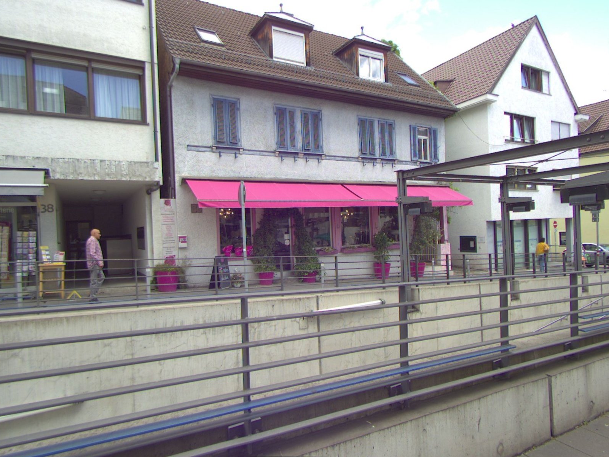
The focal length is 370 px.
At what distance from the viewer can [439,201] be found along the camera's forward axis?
15.7 metres

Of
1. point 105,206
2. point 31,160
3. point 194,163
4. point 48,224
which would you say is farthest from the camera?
point 105,206

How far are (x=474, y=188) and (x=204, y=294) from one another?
15.7 meters

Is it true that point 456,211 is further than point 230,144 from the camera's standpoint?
Yes

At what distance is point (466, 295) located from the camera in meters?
7.23

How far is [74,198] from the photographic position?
578 inches

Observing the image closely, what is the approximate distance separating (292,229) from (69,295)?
720 centimetres

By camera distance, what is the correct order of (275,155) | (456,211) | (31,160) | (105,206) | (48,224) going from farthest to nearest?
(456,211) → (105,206) → (275,155) → (48,224) → (31,160)

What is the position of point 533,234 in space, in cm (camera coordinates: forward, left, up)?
(2216, -1303, -34)

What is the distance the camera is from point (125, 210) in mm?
14804

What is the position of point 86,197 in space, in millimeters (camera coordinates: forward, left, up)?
(14630, 8803, 1193)

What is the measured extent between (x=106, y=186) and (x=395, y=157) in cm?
1124

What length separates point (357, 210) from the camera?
19.4m

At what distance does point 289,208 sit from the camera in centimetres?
1336

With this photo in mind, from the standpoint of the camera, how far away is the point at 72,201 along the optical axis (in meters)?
16.0

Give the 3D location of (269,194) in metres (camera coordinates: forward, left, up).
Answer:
(11.80, 1.11, 1.05)

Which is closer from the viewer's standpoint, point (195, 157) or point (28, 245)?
point (28, 245)

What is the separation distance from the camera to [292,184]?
1304 centimetres

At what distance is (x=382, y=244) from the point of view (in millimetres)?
15383

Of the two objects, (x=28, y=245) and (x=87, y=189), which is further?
(x=87, y=189)

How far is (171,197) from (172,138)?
68.4 inches

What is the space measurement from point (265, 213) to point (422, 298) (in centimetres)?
731

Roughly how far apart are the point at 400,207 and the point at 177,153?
766cm
